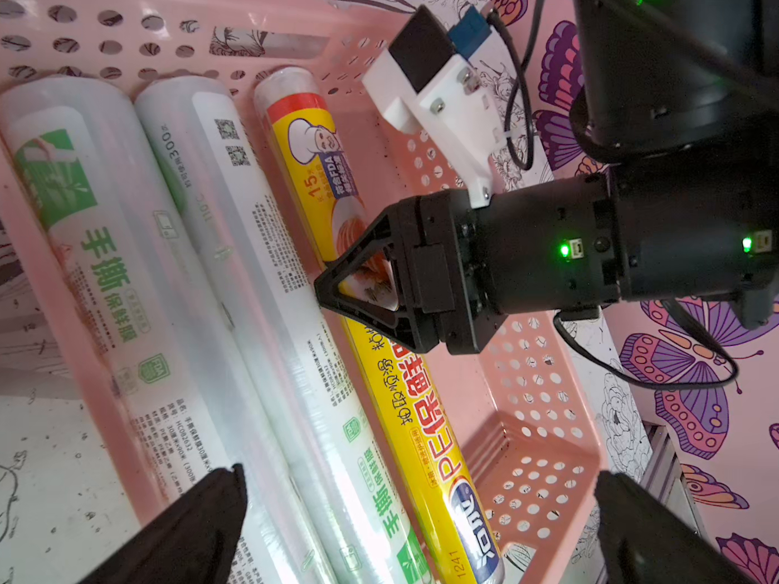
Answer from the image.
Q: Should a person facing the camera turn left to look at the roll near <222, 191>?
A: No.
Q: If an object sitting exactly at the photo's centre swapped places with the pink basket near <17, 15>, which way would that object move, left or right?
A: Left.
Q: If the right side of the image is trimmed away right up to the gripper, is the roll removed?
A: No.
